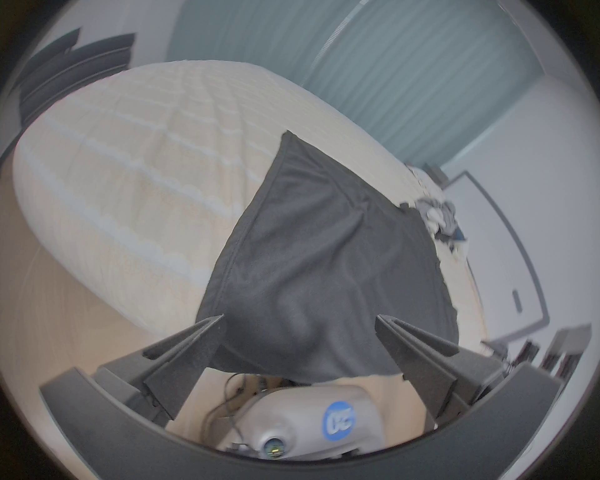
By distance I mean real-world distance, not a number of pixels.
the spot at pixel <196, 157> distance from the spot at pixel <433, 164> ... 227.1cm
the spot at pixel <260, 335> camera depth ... 12.6cm
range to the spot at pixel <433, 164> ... 146.2cm
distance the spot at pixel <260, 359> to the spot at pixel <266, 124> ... 41.8cm
